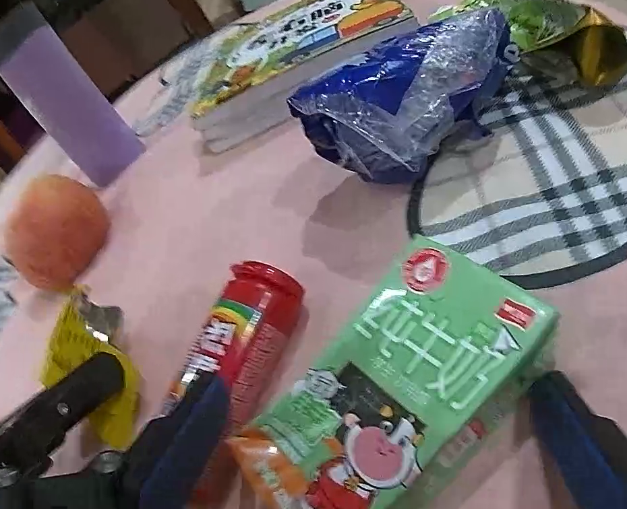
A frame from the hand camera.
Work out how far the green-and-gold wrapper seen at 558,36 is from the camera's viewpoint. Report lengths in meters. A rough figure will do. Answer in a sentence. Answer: The camera is 0.14 m from the green-and-gold wrapper seen at 558,36.
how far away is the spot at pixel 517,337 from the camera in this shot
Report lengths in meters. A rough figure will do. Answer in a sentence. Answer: It's 0.09 m away.
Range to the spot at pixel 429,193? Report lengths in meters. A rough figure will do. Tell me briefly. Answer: Close to 0.17 m.
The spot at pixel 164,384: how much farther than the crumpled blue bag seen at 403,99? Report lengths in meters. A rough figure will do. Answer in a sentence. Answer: I'd say 0.04 m.
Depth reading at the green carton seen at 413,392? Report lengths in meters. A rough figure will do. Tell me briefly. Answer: Somewhere near 0.09 m.
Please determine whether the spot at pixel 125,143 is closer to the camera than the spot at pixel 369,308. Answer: No.
